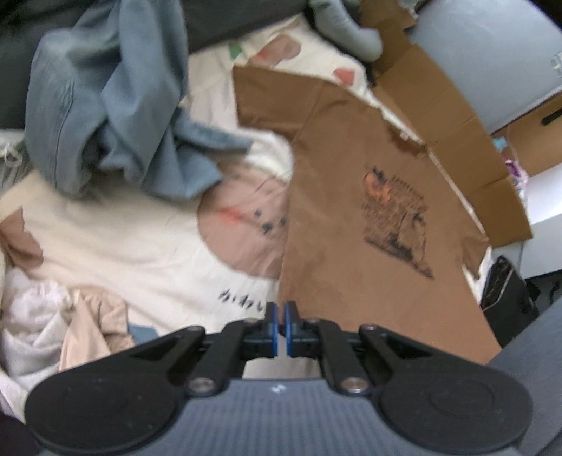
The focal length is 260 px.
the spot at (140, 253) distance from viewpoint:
0.318m
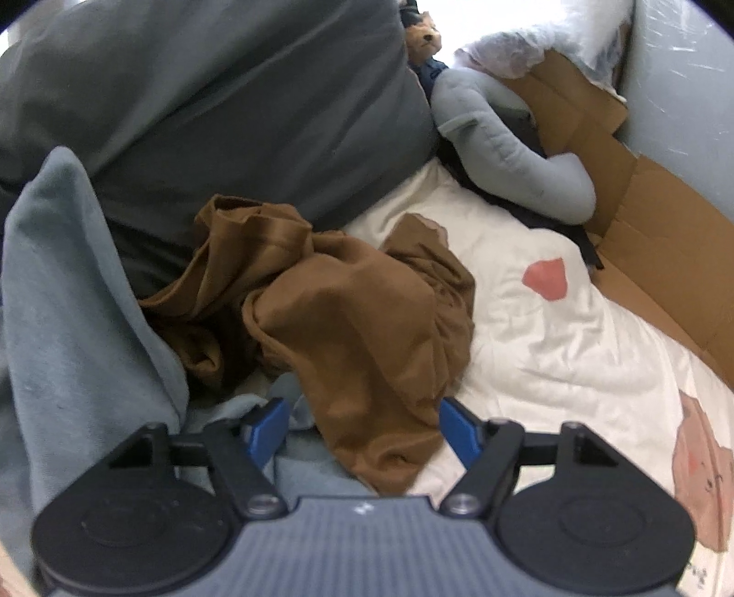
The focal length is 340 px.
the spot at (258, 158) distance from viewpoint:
0.286m
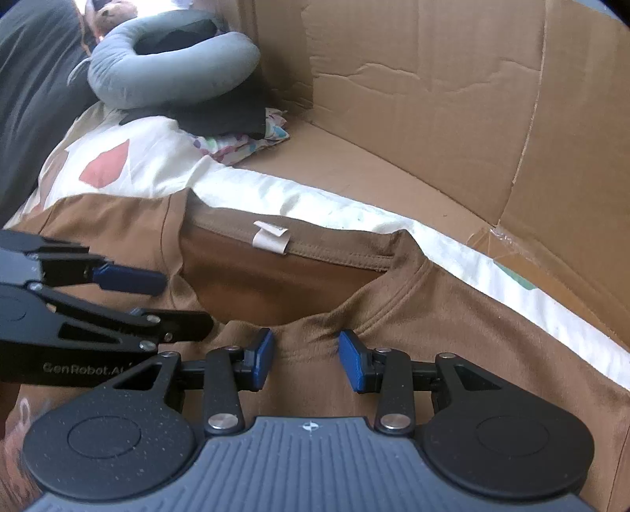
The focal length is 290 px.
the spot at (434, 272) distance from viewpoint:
0.168m
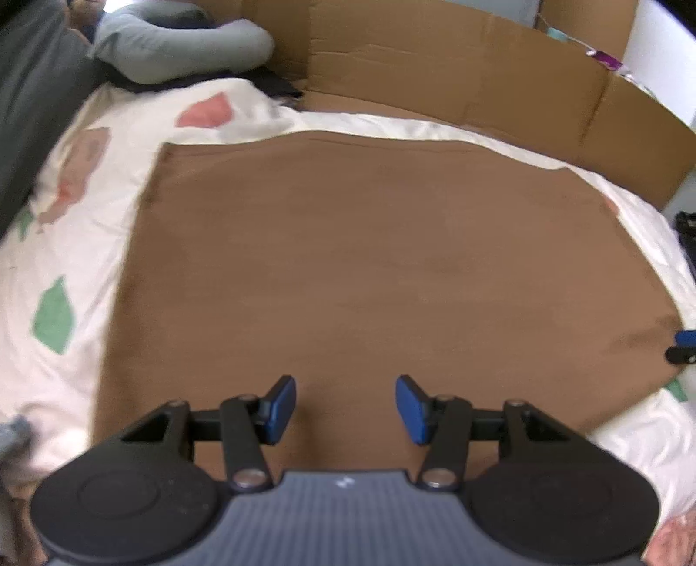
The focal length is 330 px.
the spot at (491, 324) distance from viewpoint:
0.213m
